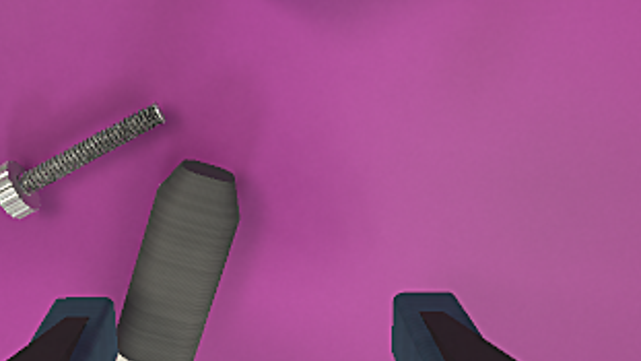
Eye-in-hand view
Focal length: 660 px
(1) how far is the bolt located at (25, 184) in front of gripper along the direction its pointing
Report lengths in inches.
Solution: about 0.5 inches
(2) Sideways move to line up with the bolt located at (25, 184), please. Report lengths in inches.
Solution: left by 1.5 inches
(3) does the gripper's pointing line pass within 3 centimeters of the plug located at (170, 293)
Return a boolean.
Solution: true
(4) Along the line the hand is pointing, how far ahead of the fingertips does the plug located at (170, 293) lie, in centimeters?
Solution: about 0.8 centimeters
